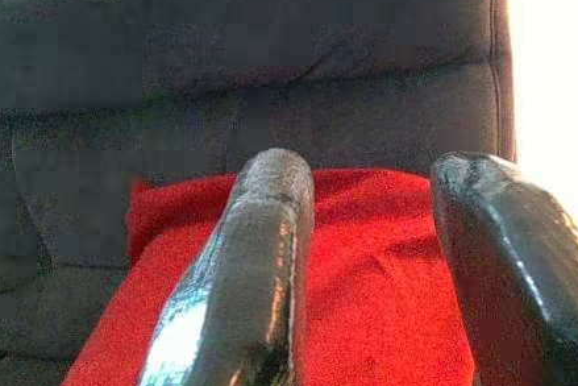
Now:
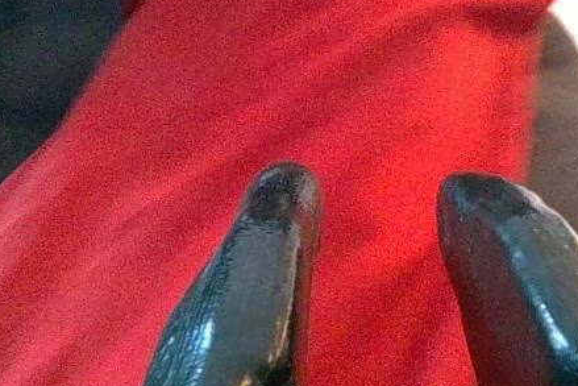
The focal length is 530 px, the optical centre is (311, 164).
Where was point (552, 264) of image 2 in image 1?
on the gripper
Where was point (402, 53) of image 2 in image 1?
[347, 294]
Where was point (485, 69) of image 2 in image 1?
[427, 297]
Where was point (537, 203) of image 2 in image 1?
on the gripper
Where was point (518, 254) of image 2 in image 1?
on the gripper
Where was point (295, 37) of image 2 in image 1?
hidden
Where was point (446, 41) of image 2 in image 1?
[387, 277]
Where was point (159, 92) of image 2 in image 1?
[143, 347]
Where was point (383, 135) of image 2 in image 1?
[329, 379]
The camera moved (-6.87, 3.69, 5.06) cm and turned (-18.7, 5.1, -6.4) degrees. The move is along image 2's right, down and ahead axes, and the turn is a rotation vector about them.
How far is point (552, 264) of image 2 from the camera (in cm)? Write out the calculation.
Match in image 1: it moves with the camera, so can't triangulate
Depth: about 6.3 cm
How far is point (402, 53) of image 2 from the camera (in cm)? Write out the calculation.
Match in image 1: (347, 294)
Lens distortion: small
Corrected for the turn = (347, 294) rotated by (18.7, -5.1, 6.4) degrees = (294, 119)
Shift in x = 294 - 402 = -108 px
Pixels from centre = 294 - 311 = -17 px
Depth = (focal length * move right - pixels from centre * move ahead) / shift = (530 * (-6.87) - (-17) * 5.06) / (-108) = (-3641.1 - (-86.02)) / (-108) = -3555.08 / (-108) = 32.9 cm
